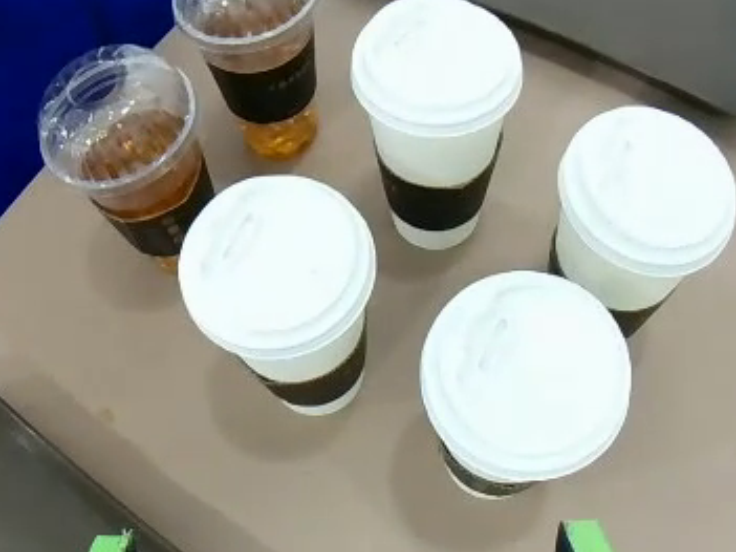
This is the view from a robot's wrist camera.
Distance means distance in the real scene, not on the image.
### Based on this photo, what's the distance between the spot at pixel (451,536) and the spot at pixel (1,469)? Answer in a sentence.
The actual distance between the spot at pixel (451,536) and the spot at pixel (1,469) is close to 30.5 cm.

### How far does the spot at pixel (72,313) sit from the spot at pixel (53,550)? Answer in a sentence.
The spot at pixel (53,550) and the spot at pixel (72,313) are 17.0 cm apart.

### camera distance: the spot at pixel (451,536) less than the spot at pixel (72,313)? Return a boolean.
true

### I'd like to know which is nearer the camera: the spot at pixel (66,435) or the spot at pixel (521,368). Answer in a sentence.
Of the spot at pixel (66,435) and the spot at pixel (521,368), the lower depth value goes to the spot at pixel (521,368).

